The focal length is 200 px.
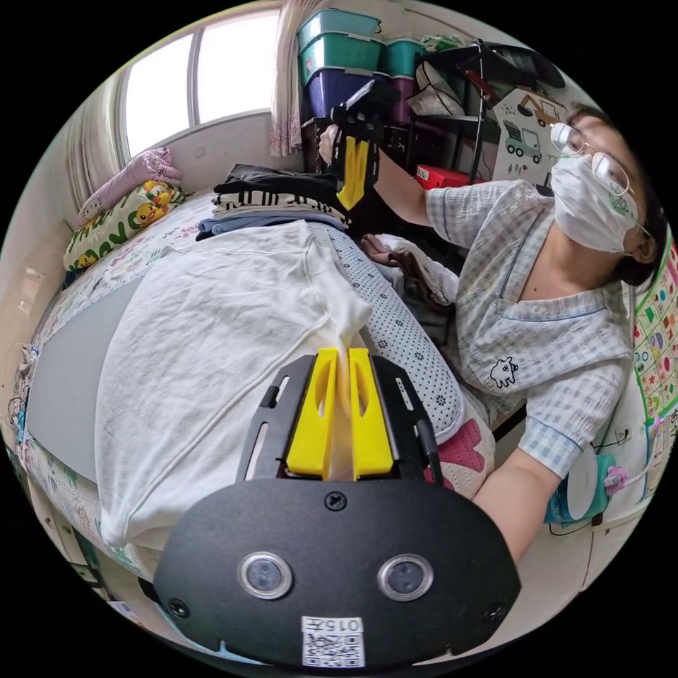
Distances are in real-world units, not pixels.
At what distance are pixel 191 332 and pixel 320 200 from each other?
0.584 m

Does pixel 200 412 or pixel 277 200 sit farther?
pixel 277 200

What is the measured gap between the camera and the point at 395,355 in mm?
263

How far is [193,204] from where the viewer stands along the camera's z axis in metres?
0.932

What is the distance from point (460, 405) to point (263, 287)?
0.342 meters

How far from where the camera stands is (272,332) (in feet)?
0.850

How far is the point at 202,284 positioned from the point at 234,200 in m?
0.368

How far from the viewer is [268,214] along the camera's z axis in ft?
1.715

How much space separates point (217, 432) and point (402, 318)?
30.8 cm

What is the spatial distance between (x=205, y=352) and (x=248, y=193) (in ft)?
1.793

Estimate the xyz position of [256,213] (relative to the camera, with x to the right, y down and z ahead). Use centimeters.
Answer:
(-26.7, -41.9, 51.3)

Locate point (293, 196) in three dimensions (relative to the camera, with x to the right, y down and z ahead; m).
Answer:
(-0.152, -0.479, 0.520)

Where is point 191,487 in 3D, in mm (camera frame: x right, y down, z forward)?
(-168, 159, 149)

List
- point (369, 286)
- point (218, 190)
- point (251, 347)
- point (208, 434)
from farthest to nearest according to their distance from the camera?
point (218, 190)
point (369, 286)
point (251, 347)
point (208, 434)

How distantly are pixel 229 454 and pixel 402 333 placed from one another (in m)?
0.277

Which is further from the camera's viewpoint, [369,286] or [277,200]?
[277,200]

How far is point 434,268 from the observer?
0.590 metres

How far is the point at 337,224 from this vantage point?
0.581m

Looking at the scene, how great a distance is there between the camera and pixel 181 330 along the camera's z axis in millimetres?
254

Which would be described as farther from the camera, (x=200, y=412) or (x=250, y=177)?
(x=250, y=177)

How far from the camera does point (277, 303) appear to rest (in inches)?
11.33

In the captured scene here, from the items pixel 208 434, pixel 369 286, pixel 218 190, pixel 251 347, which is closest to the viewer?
pixel 208 434

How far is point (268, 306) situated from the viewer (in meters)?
0.284
